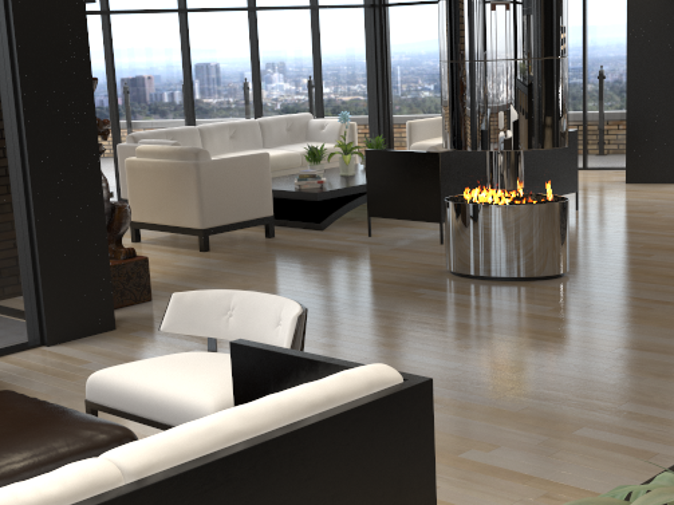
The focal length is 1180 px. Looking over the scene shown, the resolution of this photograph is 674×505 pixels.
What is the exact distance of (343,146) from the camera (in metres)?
11.6

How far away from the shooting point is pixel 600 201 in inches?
454

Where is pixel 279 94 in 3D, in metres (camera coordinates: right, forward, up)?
(-0.66, 13.66, 1.81)

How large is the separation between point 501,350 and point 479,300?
4.00 feet

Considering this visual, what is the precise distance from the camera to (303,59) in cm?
1389

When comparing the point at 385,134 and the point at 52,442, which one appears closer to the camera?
the point at 52,442

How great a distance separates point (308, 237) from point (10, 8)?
4.18m

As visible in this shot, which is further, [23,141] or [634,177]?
[634,177]

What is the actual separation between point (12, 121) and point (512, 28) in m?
3.23

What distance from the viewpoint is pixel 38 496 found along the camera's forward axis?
247 cm

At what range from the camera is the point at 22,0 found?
6.61m

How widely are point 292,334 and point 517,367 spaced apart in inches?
75.0

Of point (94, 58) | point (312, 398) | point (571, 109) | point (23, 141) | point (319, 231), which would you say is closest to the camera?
point (312, 398)

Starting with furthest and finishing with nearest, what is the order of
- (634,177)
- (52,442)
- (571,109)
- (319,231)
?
(571,109) > (634,177) > (319,231) > (52,442)

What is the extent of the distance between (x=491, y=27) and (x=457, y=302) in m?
1.82

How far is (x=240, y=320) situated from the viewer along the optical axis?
4.92 m

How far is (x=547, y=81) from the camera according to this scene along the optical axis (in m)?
7.82

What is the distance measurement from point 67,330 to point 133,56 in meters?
5.71

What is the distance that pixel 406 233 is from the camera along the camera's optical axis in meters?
10.2

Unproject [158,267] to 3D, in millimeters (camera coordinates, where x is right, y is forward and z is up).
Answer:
(-1391, 9247, -118)

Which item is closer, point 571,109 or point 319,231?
point 319,231

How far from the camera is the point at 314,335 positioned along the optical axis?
6.88 m

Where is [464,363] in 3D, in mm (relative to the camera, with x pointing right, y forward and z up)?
(663, 6136, -580)
